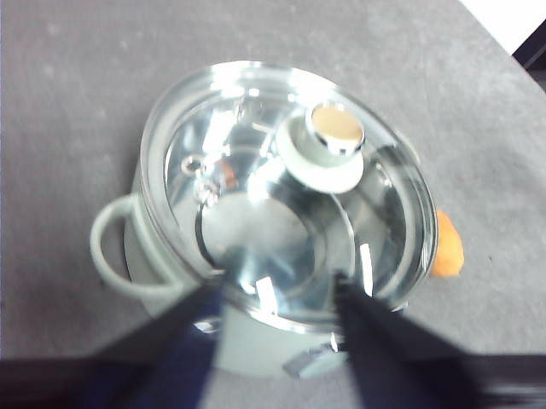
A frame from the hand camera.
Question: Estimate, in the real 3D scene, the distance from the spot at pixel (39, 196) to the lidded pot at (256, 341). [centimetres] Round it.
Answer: 26 cm

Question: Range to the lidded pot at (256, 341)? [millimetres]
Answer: 259 mm

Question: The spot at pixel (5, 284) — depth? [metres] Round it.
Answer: 0.32 m

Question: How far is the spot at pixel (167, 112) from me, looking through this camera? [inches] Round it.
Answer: 11 in

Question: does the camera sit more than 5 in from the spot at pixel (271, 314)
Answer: Yes

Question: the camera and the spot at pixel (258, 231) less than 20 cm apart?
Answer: No

